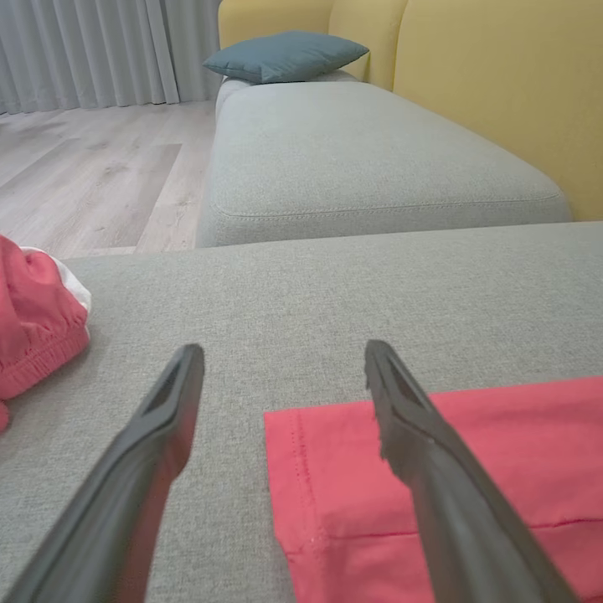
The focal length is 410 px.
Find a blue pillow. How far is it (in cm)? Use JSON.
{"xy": [292, 55], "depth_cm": 145.8}
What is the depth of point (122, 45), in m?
3.087
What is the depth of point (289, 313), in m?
0.290
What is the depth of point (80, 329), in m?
0.257
